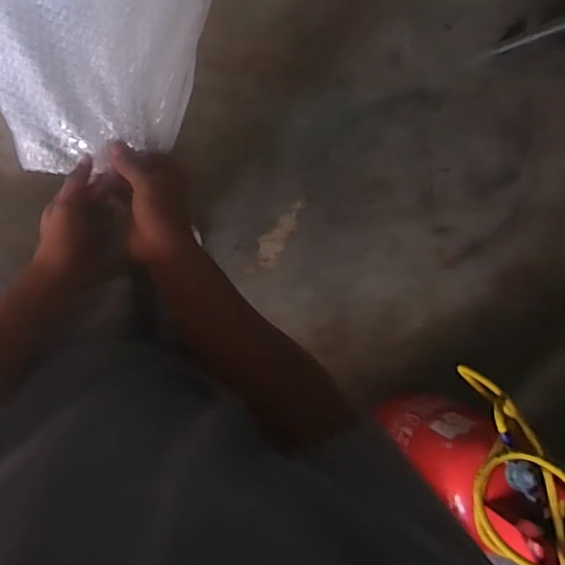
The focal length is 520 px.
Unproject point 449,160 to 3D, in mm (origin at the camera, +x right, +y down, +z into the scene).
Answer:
(517, -401, 1738)

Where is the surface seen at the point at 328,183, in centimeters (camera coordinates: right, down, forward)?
(13.1, -29.9, 155.7)

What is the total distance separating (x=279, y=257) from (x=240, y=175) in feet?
0.89

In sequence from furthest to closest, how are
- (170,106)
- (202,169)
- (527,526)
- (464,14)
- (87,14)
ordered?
1. (464,14)
2. (202,169)
3. (527,526)
4. (170,106)
5. (87,14)

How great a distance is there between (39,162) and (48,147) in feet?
0.07

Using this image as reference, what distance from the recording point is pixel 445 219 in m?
1.76

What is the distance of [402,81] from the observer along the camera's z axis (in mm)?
1688

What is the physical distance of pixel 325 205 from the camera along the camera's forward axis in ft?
5.15

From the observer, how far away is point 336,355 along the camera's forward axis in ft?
5.46

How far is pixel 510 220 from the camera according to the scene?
1.92m

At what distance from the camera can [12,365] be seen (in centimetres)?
44.0

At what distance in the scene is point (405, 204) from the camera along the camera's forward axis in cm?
171.9

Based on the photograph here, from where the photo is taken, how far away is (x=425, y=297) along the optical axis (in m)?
1.76

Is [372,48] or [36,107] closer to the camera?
[36,107]

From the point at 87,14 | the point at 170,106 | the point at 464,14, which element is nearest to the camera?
the point at 87,14

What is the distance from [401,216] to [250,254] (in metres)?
0.51

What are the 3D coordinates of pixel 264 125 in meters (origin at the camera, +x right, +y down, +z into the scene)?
(-0.054, -0.474, 1.518)

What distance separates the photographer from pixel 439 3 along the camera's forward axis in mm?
1642

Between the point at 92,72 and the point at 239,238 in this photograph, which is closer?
the point at 92,72

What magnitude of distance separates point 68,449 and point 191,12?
46.1 cm

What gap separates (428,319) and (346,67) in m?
0.84

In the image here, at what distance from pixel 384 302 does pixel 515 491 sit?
23.06 inches

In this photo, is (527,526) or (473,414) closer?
(527,526)
